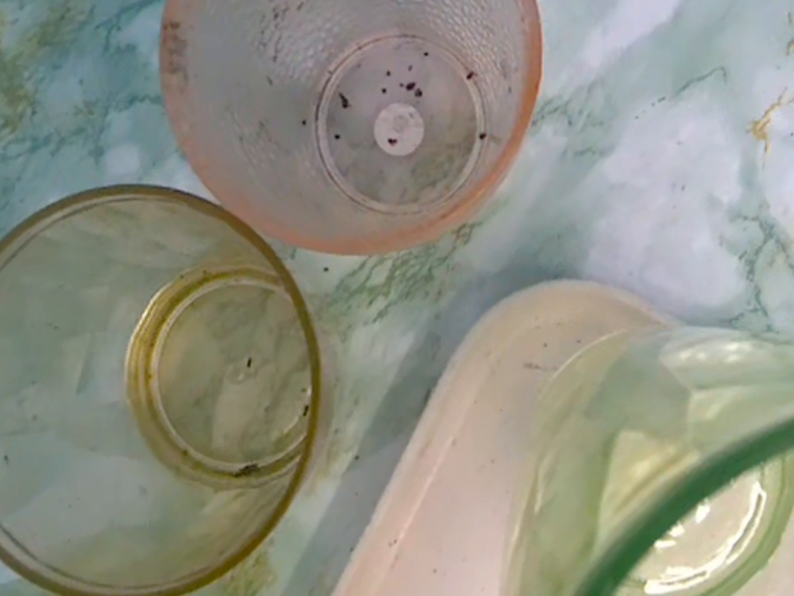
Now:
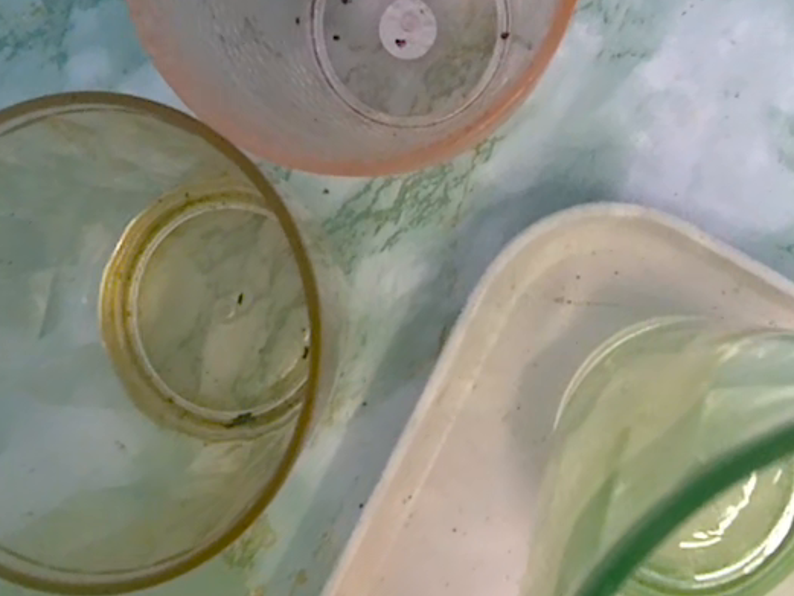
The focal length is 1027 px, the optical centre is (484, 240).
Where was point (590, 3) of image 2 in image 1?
[555, 109]
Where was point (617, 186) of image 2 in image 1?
[580, 265]
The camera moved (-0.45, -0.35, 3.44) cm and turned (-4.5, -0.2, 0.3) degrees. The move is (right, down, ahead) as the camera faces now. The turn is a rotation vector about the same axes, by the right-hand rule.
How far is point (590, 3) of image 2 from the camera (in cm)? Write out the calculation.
Same point in image 1: (555, 109)
Lens distortion: small, but non-square pixels can throw off triangulation
Depth ≈ 23.7 cm
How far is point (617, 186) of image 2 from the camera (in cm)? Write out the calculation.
Same point in image 1: (580, 265)
Lens distortion: small
With the camera's turn undone = (580, 265) rotated by (4.5, 0.2, -0.3) degrees = (584, 184)
Shift in x = 584 - 617 = -33 px
Pixels from centre = 584 - 484 = 100 px
Depth = (focal length · move right - pixels from centre · move ahead) / shift = (1027 · (-0.45) - 100 · 3.44) / (-33) = (-462.15 - 344) / (-33) = -806.15 / (-33) = 24.4 cm
